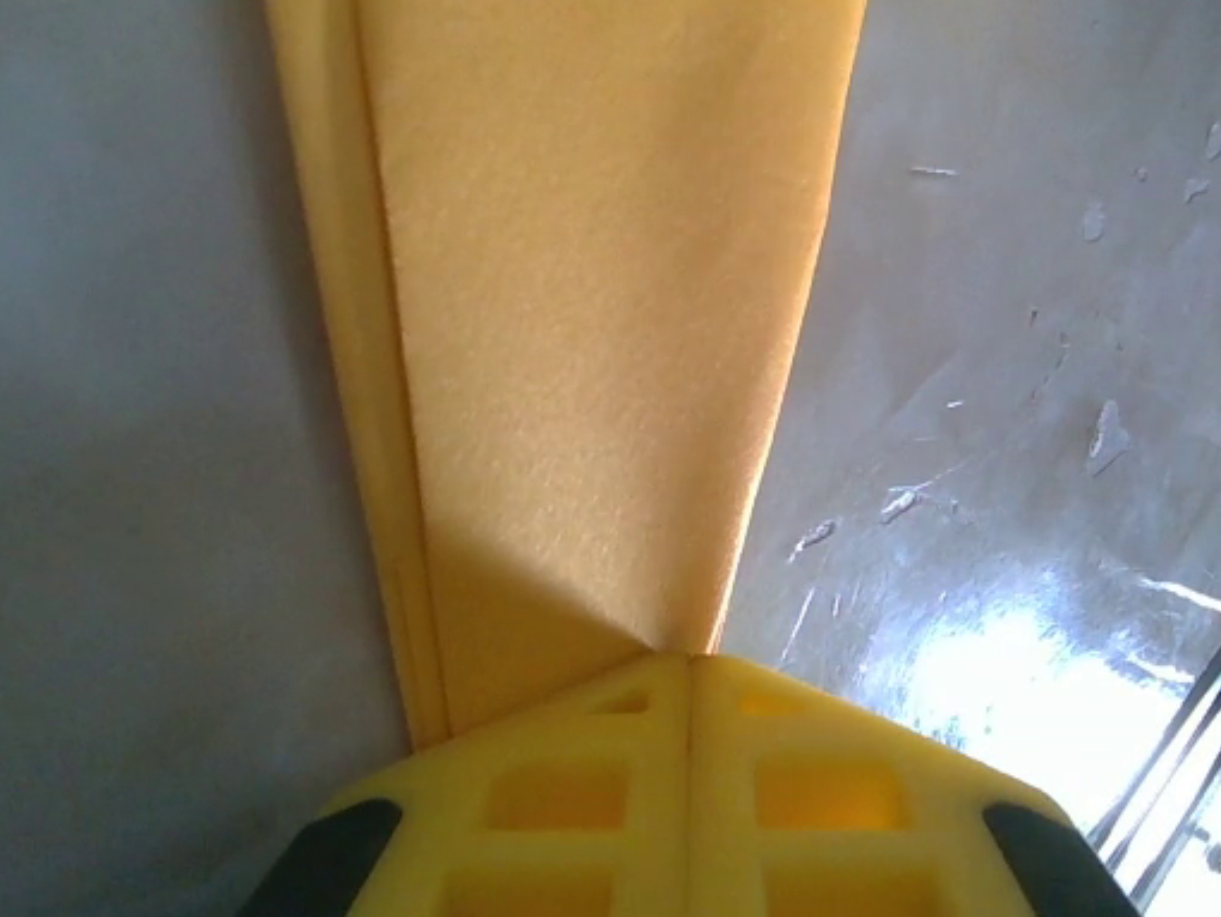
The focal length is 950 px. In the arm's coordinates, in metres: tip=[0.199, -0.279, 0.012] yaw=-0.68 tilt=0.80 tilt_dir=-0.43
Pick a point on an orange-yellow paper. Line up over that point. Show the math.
Orange-yellow paper: at (566, 3)
Going straight down, the gripper lands at: (675, 695)
Offset right in the picture ≈ -0.015 m
Offset up in the picture ≈ 0.064 m
Picture right, in the arm's axes = (cos(yaw), sin(yaw)) = (cos(-0.68), sin(-0.68)) = (0.778, -0.629)
Picture up, in the arm's axes = (-sin(yaw), cos(yaw)) = (0.629, 0.778)
Move = offset right × picture right + offset up × picture up = -0.015 × (0.778, -0.629) + 0.064 × (0.629, 0.778) = (0.029, 0.059) m
Target = tip + move = (0.199, -0.279) + (0.029, 0.059) = (0.228, -0.220) m
Distance to move = √(0.029² + 0.059²) = 0.066 m
Already lined up (within 0.02 m)? 0.066 ≥ 0.02, so no
